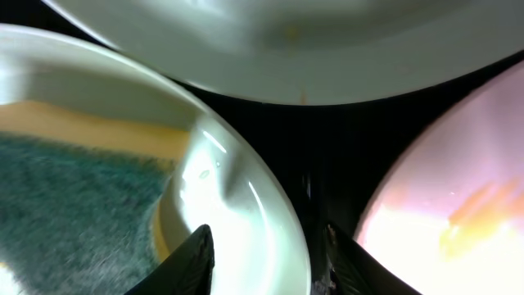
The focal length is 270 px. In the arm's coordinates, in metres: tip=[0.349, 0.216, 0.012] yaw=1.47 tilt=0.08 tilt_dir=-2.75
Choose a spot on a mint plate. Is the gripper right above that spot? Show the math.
Mint plate: pixel (246, 214)
Spot straight below the gripper: (260, 216)
Gap right in the picture ≈ -0.006 m
Gap up in the picture ≈ 0.000 m
Picture right, in the arm's axes = (cos(yaw), sin(yaw)) = (cos(1.47), sin(1.47)) = (0.101, 0.995)
Picture up, in the arm's axes = (-sin(yaw), cos(yaw)) = (-0.995, 0.101)
Move = gap right · picture right + gap up · picture up = -0.006 · (0.101, 0.995) + 0.000 · (-0.995, 0.101) = (-0.001, -0.006) m
New position = tip + move = (0.349, 0.216) + (-0.001, -0.006) = (0.348, 0.210) m
Length of the move = √((-0.001)² + (-0.006)²) = 0.006 m
Lined up (within 0.02 m)? 0.006 < 0.02, so yes
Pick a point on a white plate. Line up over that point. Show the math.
White plate: pixel (442, 197)
Spot straight below the gripper: (260, 216)
Gap right in the picture ≈ 0.066 m
Gap up in the picture ≈ 0.016 m
Picture right, in the arm's axes = (cos(yaw), sin(yaw)) = (cos(1.47), sin(1.47)) = (0.101, 0.995)
Picture up, in the arm's axes = (-sin(yaw), cos(yaw)) = (-0.995, 0.101)
Move = gap right · picture right + gap up · picture up = 0.066 · (0.101, 0.995) + 0.016 · (-0.995, 0.101) = (-0.009, 0.067) m
New position = tip + move = (0.349, 0.216) + (-0.009, 0.067) = (0.340, 0.283) m
Length of the move = √((-0.009)² + 0.067²) = 0.068 m
Lined up before the move (within 0.02 m)? 0.068 ≥ 0.02, so no
